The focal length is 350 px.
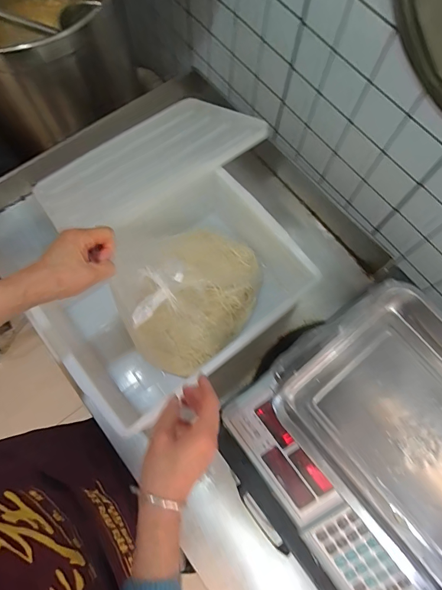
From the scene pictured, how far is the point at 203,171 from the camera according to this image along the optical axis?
0.630 m

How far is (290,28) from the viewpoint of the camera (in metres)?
0.744

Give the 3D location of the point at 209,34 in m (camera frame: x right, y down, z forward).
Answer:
(-0.032, -0.715, 0.972)

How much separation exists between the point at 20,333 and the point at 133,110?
945 millimetres

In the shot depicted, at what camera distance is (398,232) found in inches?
33.53

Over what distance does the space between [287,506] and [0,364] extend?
1.233 m

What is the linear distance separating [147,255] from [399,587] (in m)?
0.590

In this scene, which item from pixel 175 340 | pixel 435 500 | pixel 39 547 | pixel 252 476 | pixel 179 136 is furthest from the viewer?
pixel 179 136

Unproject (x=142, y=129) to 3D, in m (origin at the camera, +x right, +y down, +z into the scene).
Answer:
(-0.180, -0.380, 0.811)

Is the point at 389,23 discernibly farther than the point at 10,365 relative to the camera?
No

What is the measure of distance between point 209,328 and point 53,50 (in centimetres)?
61.9

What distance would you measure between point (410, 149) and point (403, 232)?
0.214 metres

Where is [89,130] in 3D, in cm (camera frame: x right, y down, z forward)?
(-27.1, -33.8, 72.9)

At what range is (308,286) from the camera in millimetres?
577

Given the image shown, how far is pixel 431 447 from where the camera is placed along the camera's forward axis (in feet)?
1.493

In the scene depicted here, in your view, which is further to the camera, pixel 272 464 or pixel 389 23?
pixel 389 23

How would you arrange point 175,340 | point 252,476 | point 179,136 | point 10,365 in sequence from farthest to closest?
point 10,365, point 179,136, point 175,340, point 252,476

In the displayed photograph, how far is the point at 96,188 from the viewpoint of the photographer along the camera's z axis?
2.321 feet

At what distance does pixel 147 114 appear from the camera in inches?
31.67

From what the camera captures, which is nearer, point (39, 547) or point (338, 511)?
point (39, 547)

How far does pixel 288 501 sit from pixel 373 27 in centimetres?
76.9

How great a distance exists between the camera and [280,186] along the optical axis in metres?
0.775

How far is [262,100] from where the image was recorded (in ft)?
3.173
